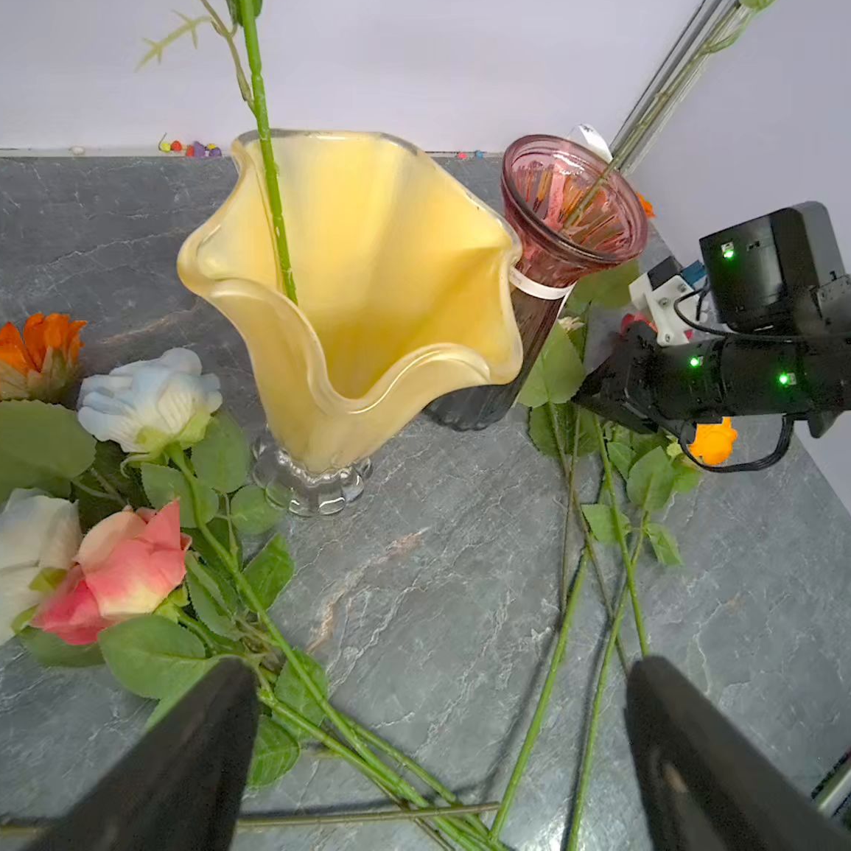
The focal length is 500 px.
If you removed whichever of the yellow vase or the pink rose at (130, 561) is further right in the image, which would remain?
The pink rose
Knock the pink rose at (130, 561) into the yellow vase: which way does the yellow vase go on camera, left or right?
Right
